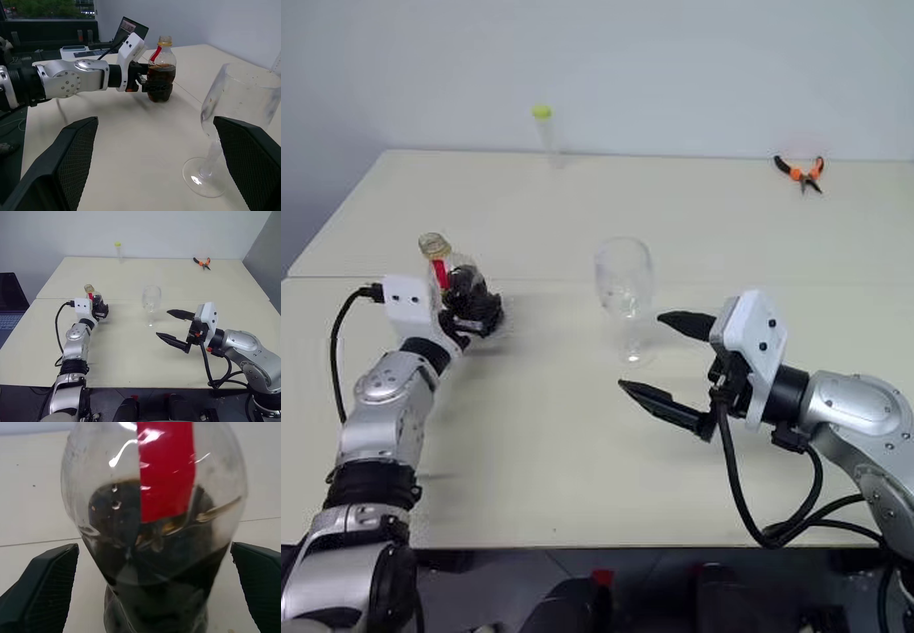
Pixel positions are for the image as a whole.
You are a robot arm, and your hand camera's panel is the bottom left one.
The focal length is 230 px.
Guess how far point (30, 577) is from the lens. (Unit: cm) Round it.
7 cm
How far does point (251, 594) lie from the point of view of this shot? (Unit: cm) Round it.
9 cm
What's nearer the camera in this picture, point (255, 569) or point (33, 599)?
point (33, 599)
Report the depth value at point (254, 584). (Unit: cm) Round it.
8 cm
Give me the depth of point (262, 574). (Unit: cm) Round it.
8 cm
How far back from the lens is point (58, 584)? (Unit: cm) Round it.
8 cm
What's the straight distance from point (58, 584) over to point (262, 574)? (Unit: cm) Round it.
7 cm
